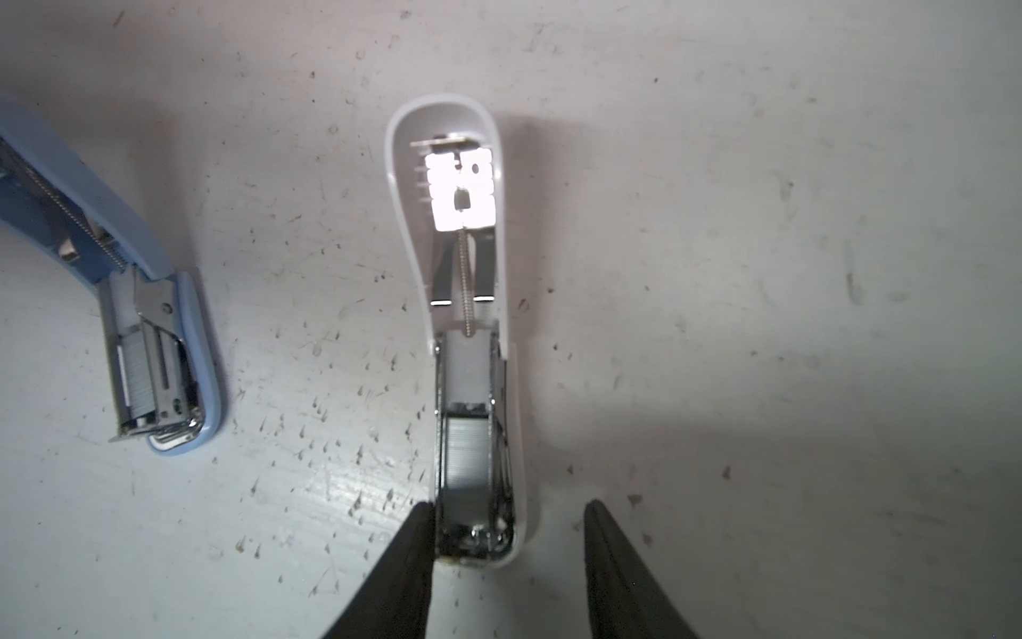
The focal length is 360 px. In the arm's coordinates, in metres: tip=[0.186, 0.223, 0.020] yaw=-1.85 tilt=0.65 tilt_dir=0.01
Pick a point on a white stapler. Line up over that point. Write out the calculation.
White stapler: at (472, 387)
Going straight down, the gripper lands at: (505, 518)
Error right in the image: about -0.008 m
Error up in the image: about 0.031 m
Image right, in the arm's axes = (cos(yaw), sin(yaw)) = (cos(-1.85), sin(-1.85)) = (-0.276, -0.961)
Image up, in the arm's axes = (-sin(yaw), cos(yaw)) = (0.961, -0.276)
Move = error right * image right + error up * image up = -0.008 * (-0.276, -0.961) + 0.031 * (0.961, -0.276) = (0.032, -0.001) m
Goal = tip + move = (0.186, 0.223) + (0.032, -0.001) = (0.218, 0.222) m
Length of the move = sqrt(0.032^2 + (-0.001)^2) = 0.032 m
Already lined up (within 0.02 m)? 0.032 >= 0.02, so no
